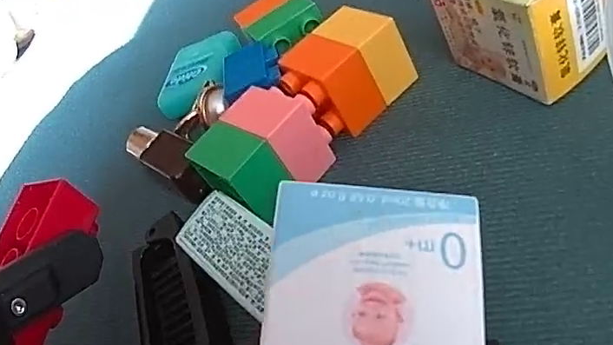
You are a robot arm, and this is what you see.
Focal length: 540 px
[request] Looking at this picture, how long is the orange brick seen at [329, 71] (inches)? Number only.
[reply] 1.7
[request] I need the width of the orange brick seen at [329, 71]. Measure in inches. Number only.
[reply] 1.0
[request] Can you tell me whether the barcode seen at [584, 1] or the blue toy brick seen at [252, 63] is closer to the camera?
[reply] barcode
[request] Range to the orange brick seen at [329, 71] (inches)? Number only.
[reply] 7.1
